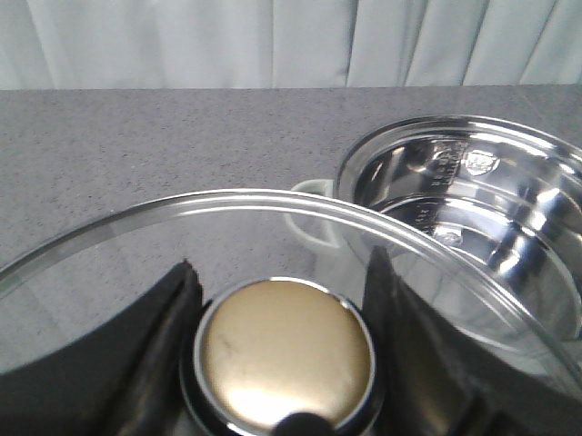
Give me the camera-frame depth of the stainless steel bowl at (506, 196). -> 417 millimetres
